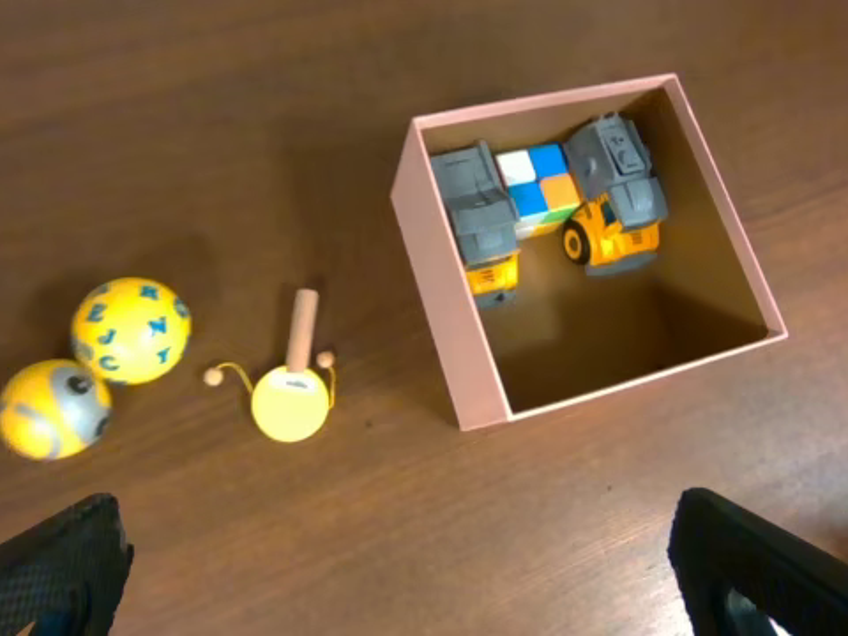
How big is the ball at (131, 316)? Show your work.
Real span: about 6.2 cm
Edge pixels: (131, 278), (131, 382)
Span in the image = 382 - 278 = 104 px
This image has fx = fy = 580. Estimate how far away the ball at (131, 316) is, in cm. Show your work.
Distance = focal length * real span / span in the image = 580 * 6.2 / 104 = 34.6 cm
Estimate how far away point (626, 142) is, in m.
0.396
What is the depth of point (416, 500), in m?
0.386
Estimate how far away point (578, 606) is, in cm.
38.4
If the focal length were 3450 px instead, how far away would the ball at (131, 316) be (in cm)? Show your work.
Distance = focal length * real span / span in the image = 3450 * 6.2 / 104 = 205.7 cm
